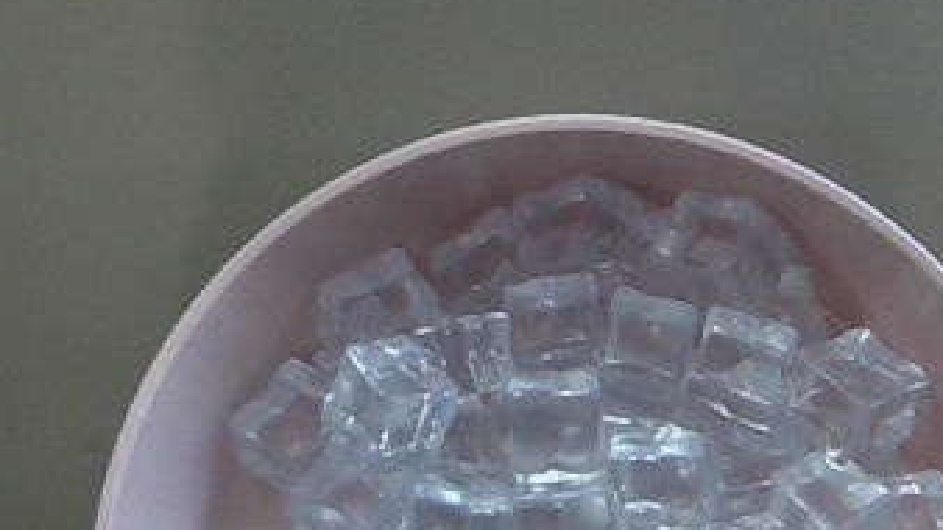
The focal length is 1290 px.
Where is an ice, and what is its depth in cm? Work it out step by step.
Pixel: (274, 428)
Edge pixels: (245, 465), (328, 382)
Size in pixels = sqrt((328 - 245)**2 + (465 - 382)**2) = 117 px
Physical size ~ 2.8 cm
Distance from the camera = focal length * physical size / size in pixels = 1290 * 2.8 / 117 = 30.9 cm
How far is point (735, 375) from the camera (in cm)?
30.3
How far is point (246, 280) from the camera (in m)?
0.276
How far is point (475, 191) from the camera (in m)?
0.304
